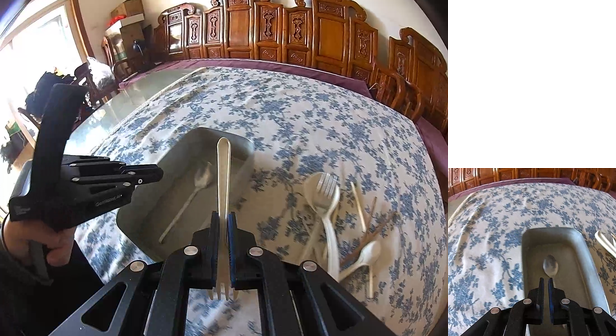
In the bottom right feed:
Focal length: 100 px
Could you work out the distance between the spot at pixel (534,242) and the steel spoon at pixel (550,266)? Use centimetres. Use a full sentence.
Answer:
The Euclidean distance from the spot at pixel (534,242) to the steel spoon at pixel (550,266) measures 6.3 cm.
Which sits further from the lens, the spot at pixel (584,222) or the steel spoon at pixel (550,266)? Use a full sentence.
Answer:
Of the pair the steel spoon at pixel (550,266) and the spot at pixel (584,222), the one farther out is the spot at pixel (584,222).
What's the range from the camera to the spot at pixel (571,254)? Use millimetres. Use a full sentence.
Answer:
The range from the camera to the spot at pixel (571,254) is 231 mm.
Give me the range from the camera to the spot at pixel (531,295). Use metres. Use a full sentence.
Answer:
The spot at pixel (531,295) sits 0.092 m from the camera.
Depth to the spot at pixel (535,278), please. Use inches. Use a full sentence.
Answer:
Seen from the camera, the spot at pixel (535,278) lies at a depth of 7.9 in.
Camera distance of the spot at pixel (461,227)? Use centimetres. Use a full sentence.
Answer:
The spot at pixel (461,227) has a depth from the camera of 31.4 cm.
